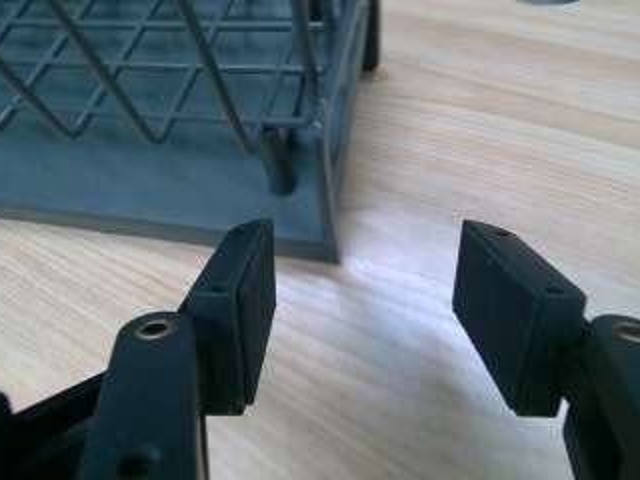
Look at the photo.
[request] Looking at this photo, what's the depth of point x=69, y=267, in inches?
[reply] Roughly 6.1 inches
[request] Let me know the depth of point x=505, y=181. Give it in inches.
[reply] Roughly 5.9 inches
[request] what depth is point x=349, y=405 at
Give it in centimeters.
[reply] Roughly 12.1 centimeters
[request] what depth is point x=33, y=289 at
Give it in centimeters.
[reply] Roughly 15.2 centimeters
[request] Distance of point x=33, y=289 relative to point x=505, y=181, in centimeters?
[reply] Roughly 16.8 centimeters
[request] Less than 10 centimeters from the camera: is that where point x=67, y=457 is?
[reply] Yes
